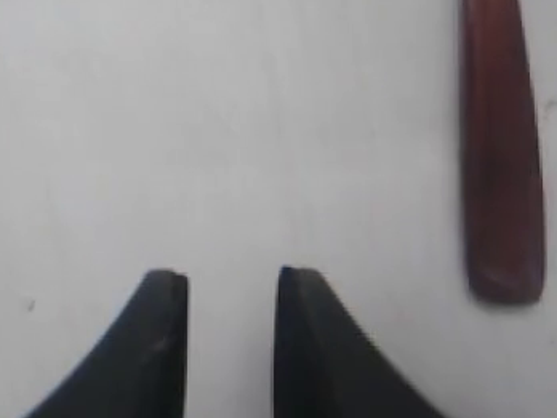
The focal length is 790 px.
Input: Pixel (231, 261) is it farther from camera than the spoon located at (495, 84)?
A. Yes
B. No
Output: A
Input: What distance separates pixel (368, 95) from the camera?
A. 4 centimetres
B. 15 centimetres
C. 2 centimetres
D. 8 centimetres
Output: B
Input: which is nearer, pixel (197, 375) or pixel (330, 412)
A. pixel (197, 375)
B. pixel (330, 412)
Output: B
Input: Can you measure pixel (327, 80) to the spoon located at (495, 84) in centimetres? Roughly is fine.
Output: 3 centimetres
